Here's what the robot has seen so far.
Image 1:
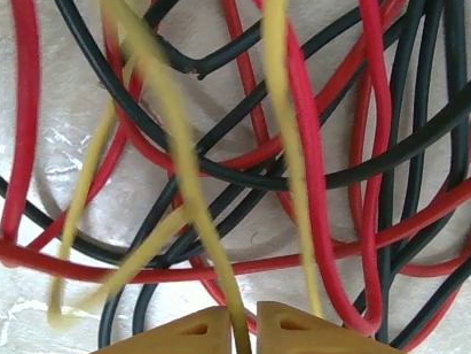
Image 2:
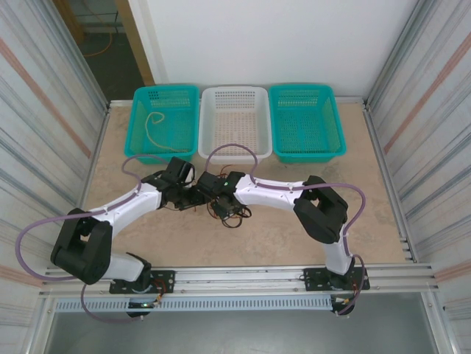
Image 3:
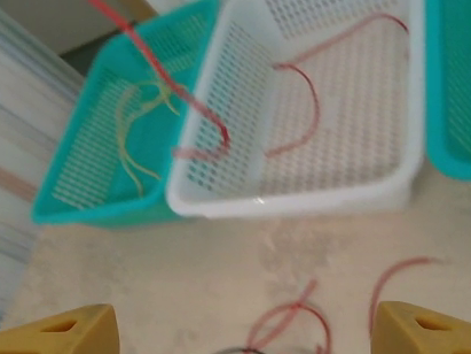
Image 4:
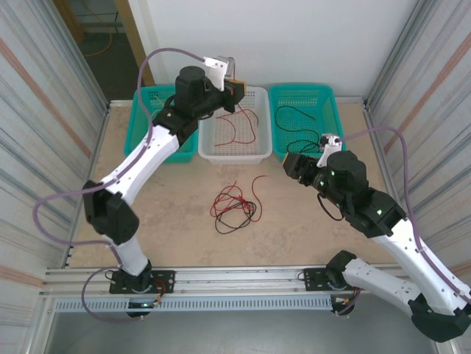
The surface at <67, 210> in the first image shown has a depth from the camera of 11.5 cm.
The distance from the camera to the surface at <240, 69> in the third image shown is 59.8 cm.
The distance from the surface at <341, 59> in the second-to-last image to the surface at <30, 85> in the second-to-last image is 63.1 cm.
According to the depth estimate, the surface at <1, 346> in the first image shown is 12.8 cm from the camera.
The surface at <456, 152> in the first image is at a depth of 10.3 cm.
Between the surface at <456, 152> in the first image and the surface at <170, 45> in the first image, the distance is 7.0 cm.
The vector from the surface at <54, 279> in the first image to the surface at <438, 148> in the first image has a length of 10.8 cm.
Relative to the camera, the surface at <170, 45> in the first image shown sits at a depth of 9.9 cm.
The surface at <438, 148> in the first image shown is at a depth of 11.7 cm.
